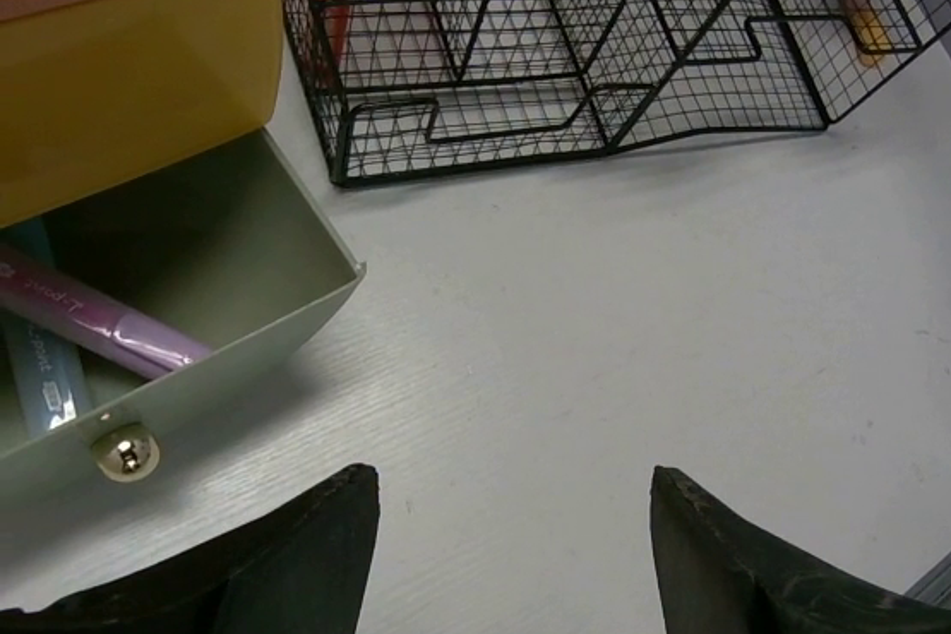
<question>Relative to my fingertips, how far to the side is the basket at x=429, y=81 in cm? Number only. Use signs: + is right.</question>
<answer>-6.3</answer>
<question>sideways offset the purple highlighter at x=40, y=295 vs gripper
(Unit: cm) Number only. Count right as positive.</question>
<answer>-19.1</answer>
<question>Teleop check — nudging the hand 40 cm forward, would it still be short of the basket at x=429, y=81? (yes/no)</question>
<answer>No.</answer>
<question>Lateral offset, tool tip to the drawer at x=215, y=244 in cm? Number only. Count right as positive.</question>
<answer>-14.0</answer>
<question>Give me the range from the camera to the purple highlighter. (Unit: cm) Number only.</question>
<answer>26.3</answer>
